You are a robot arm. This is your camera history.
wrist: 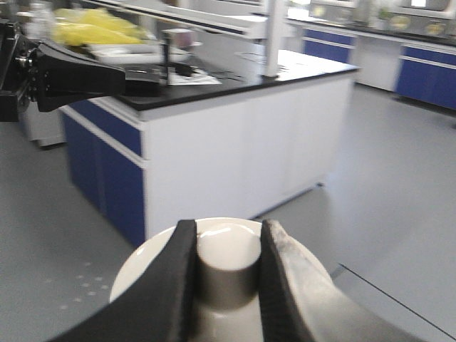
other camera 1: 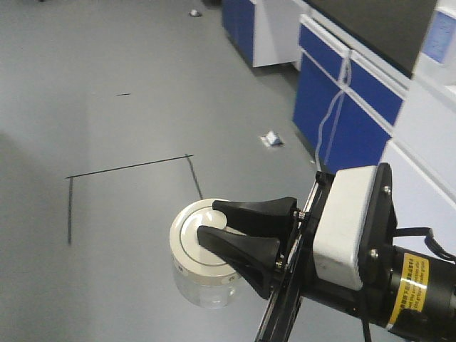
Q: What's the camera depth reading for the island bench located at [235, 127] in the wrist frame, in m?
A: 1.51 m.
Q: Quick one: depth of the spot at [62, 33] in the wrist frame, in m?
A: 1.63 m.
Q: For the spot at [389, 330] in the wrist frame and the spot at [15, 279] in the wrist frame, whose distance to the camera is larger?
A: The spot at [15, 279] in the wrist frame.
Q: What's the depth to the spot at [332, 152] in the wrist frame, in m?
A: 2.25 m.
